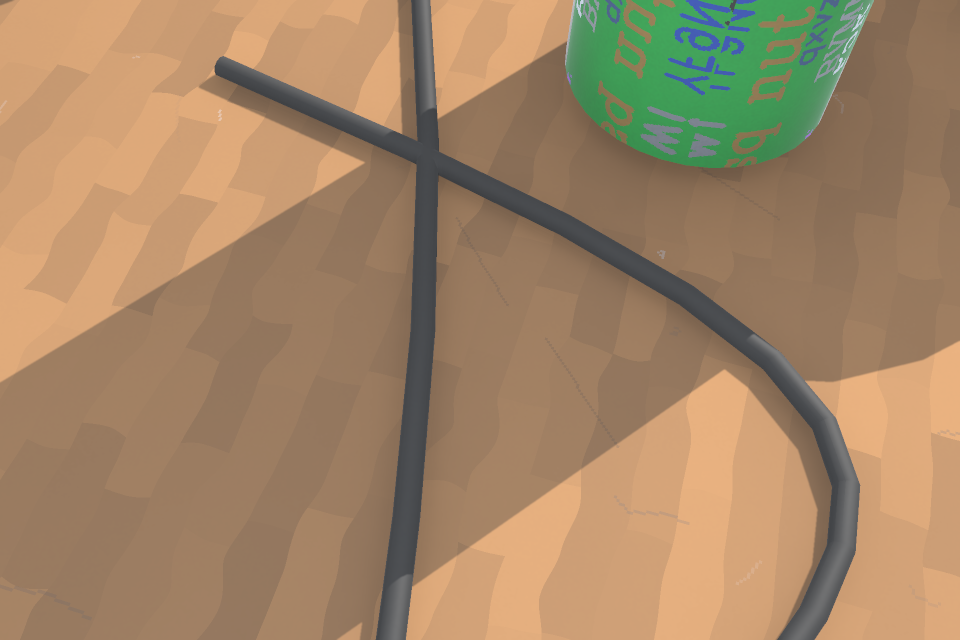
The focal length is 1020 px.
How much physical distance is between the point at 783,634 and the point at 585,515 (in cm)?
4.0

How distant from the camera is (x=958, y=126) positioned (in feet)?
0.83

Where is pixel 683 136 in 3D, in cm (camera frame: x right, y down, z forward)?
(4.5, -4.1, 22.6)

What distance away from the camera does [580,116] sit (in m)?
0.25

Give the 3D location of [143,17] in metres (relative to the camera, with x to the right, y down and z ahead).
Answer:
(-0.086, -0.077, 0.261)

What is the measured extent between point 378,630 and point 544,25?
0.16m

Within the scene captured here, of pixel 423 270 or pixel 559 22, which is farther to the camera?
pixel 559 22

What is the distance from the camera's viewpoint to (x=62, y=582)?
178 millimetres

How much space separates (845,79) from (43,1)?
20.6 cm

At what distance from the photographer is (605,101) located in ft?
0.76

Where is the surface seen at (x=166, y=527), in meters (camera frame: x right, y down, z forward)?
(-0.057, 0.037, 0.185)

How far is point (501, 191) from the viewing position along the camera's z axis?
22.7 cm

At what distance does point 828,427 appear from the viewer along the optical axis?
19.7cm

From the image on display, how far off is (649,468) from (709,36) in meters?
0.09

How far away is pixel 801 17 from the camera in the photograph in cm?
19.9

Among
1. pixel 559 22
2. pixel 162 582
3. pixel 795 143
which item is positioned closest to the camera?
pixel 162 582

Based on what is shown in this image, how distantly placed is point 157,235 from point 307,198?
0.110ft

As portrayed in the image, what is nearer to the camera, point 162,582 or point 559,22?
point 162,582

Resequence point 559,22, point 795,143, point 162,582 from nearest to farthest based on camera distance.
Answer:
point 162,582
point 795,143
point 559,22

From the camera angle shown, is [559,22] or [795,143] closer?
[795,143]

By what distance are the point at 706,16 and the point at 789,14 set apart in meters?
0.02

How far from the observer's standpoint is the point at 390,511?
0.619 feet

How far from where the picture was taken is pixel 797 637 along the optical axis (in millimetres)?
174
